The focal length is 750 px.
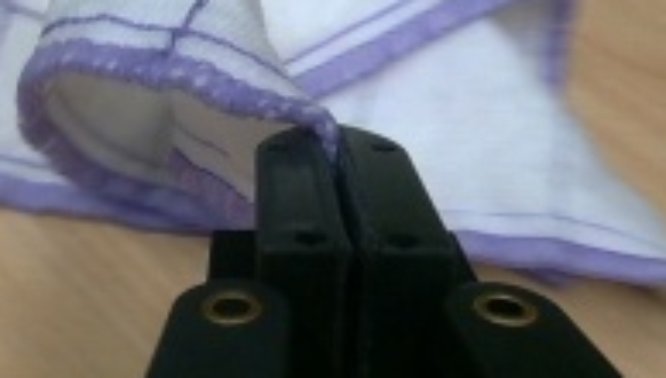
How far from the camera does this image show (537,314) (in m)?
0.074

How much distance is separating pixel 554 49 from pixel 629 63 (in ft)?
0.114

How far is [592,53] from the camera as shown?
23.0 centimetres

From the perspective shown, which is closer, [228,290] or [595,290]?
[228,290]

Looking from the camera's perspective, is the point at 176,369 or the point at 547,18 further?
the point at 547,18

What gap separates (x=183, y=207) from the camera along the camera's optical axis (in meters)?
0.168

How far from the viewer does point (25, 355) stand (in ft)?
0.482

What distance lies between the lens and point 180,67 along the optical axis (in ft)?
0.372

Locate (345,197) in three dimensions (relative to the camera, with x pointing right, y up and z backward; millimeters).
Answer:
(1, -1, -94)

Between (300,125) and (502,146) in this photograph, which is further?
(502,146)

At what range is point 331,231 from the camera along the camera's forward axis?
8.2cm

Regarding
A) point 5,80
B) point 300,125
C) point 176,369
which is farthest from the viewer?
point 5,80

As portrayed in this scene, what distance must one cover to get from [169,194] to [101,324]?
33 mm

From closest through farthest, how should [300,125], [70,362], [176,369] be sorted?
1. [176,369]
2. [300,125]
3. [70,362]

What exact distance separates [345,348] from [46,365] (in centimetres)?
8.9

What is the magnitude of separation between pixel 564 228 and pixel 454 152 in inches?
1.10

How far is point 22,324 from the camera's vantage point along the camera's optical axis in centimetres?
15.0

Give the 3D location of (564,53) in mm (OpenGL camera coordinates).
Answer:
(65, 39, -219)

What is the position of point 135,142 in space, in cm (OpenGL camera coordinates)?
(-4.4, 1.0, -16.0)

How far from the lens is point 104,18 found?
0.125m

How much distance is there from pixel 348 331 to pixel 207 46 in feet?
0.183

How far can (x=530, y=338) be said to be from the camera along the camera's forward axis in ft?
0.231
